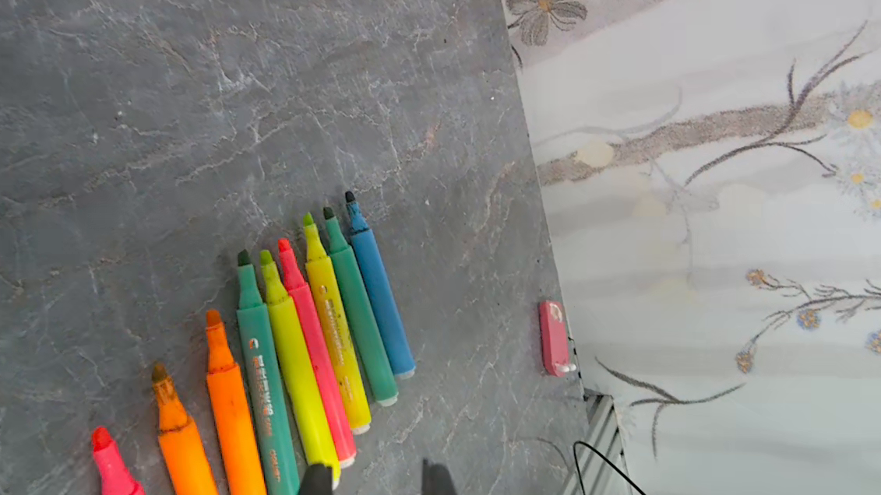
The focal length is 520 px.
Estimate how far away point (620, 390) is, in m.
0.722
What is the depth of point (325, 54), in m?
0.353
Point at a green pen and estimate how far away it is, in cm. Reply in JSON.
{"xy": [349, 277], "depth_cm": 31.3}
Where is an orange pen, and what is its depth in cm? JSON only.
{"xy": [183, 448], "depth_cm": 21.4}
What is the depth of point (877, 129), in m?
0.544
